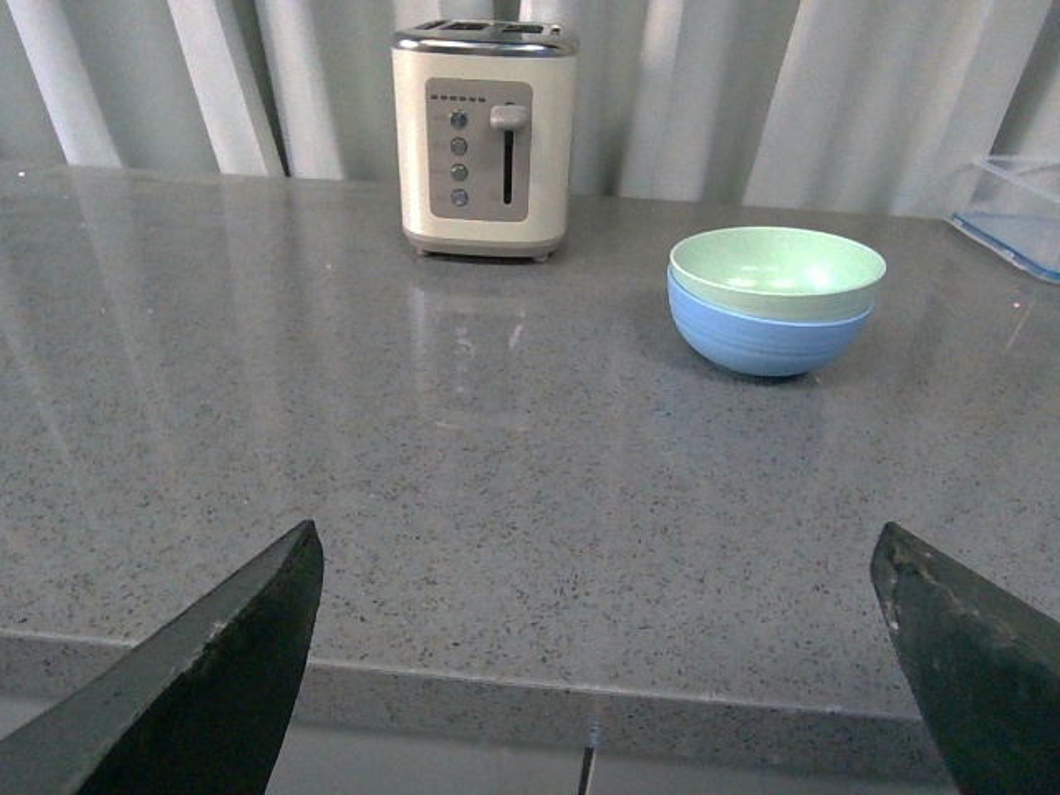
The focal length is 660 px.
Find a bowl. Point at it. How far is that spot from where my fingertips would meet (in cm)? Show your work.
Where the fingertips would meet: at (587, 546), depth: about 10.2 cm
Bowl: at (759, 272), depth: about 47.8 cm
Forward = object depth - fingertip depth = 47.8 - 10.2 = 37.6 cm
Right of the fingertips: about 15.7 cm
Down from the fingertips: about -11.9 cm
Distance = sqrt(forward^2 + right^2 + down^2) = sqrt(37.6^2 + 15.7^2 + (-11.9)^2) = 42.4 cm
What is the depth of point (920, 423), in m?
0.399
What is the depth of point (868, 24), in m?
0.696
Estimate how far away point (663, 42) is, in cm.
70.1
